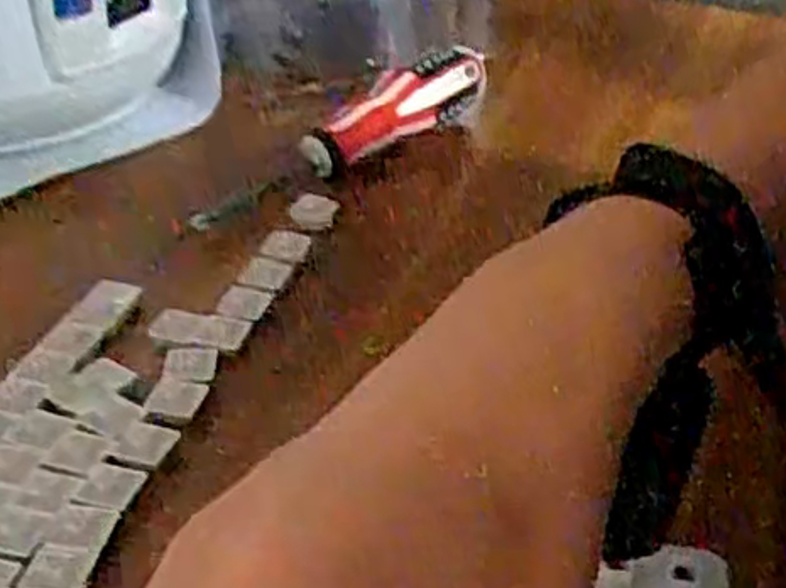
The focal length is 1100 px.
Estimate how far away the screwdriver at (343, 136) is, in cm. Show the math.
Edge pixels: (190, 216), (486, 85)
Real size parallel to the image plane: about 15.5 cm
Size in the image = sqrt((486 - 190)^2 + (216 - 85)^2) = 324 px
Distance from the camera = focal length * real size / size in the image = 1100 * 15.5 / 324 = 52.6 cm
